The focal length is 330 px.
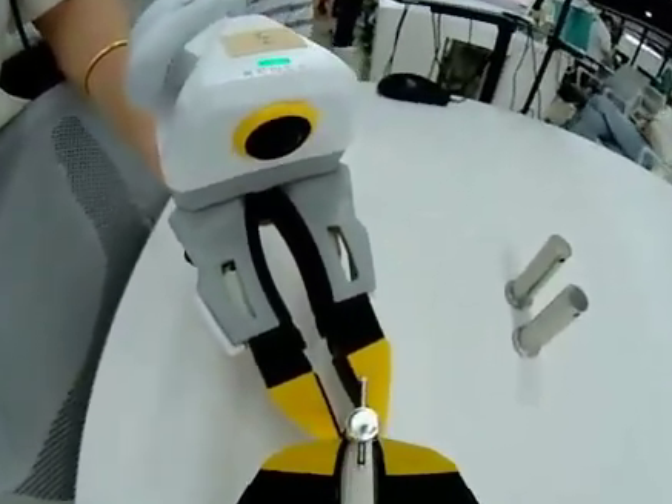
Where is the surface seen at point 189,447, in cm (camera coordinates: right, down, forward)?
(-8.6, 10.9, 14.9)

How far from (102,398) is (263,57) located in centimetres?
21.5

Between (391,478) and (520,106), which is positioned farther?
(520,106)

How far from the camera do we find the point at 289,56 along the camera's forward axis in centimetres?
8.3

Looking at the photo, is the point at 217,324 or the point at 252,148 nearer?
the point at 252,148

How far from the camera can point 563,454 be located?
14.7cm

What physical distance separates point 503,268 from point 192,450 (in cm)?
26.3

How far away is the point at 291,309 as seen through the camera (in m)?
0.212

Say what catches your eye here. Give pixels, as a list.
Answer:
- thin cotter pin (362, 450)

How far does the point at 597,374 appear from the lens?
7.25 inches

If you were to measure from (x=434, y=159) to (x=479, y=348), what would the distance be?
0.720 feet

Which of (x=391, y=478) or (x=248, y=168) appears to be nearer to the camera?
(x=391, y=478)

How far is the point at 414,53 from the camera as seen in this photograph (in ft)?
5.534

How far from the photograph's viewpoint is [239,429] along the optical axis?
6.25 inches

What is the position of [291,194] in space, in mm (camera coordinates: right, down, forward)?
(-20, -26, 142)

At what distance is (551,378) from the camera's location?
18.3cm

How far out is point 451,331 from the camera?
20.7cm

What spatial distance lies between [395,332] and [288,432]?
93 mm
